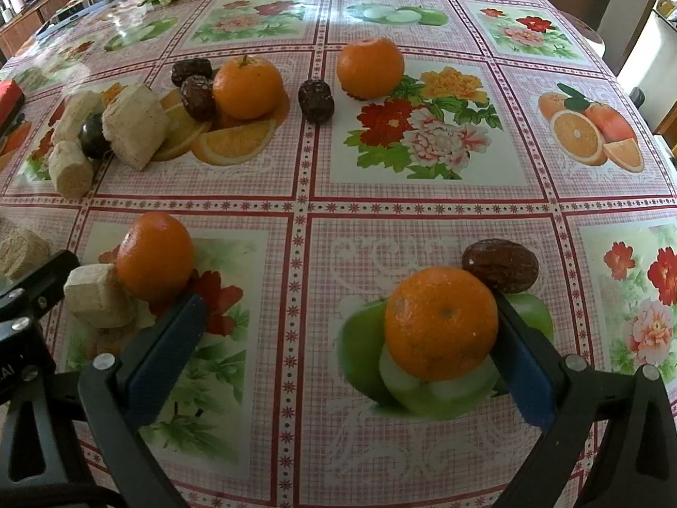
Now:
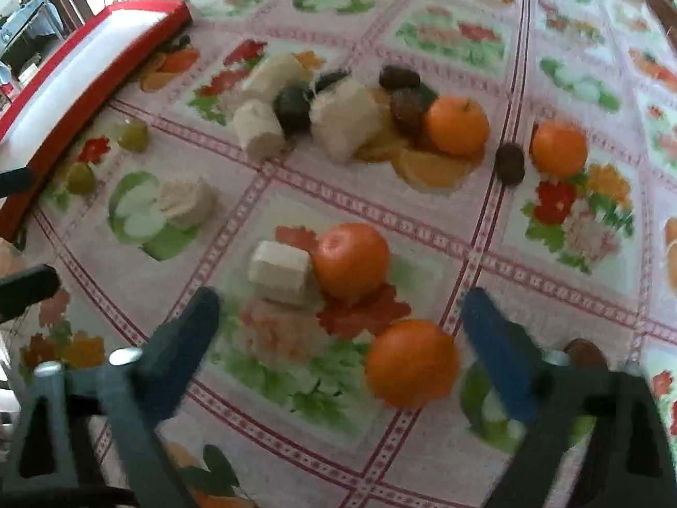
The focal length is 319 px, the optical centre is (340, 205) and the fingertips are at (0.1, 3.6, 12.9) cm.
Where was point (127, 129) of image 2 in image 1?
out of view
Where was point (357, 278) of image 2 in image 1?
[156, 272]
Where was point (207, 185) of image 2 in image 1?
[35, 236]
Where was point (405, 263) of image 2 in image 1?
[221, 243]
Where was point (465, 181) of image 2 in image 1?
[271, 138]
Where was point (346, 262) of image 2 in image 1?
[134, 255]
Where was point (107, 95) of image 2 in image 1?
out of view
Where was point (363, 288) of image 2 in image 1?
[176, 283]
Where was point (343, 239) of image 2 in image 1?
[132, 234]
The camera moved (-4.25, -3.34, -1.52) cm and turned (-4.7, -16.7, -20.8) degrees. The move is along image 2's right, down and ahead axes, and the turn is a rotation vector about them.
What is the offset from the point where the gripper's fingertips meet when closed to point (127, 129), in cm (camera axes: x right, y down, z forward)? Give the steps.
Same point in image 1: out of view, so can't triangulate
Depth by eye ≈ 18.3 cm
Right of the camera ≈ -15.0 cm
Down from the camera ≈ -5.3 cm
From the fingertips = (right, down, depth) - fingertips = (-15.0, -5.3, 18.3) - (0.1, 3.6, 12.9) = (-15.1, -8.9, 5.4) cm
Between the fingers? no
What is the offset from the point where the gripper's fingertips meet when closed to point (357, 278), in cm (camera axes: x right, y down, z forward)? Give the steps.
Same point in image 1: (156, 272)
Lens distortion: too large to triangulate
Depth by eye ≈ 12.2 cm
Right of the camera = (x - centre x) * depth / focal length = (357 - 340) * 12.2 / 319 = 0.7 cm
Down from the camera = (y - centre y) * depth / focal length = (278 - 205) * 12.2 / 319 = 2.8 cm
From the fingertips = (right, down, depth) - fingertips = (0.7, 2.8, 12.2) - (0.1, 3.6, 12.9) = (0.6, -0.8, -0.7) cm
Between the fingers? yes
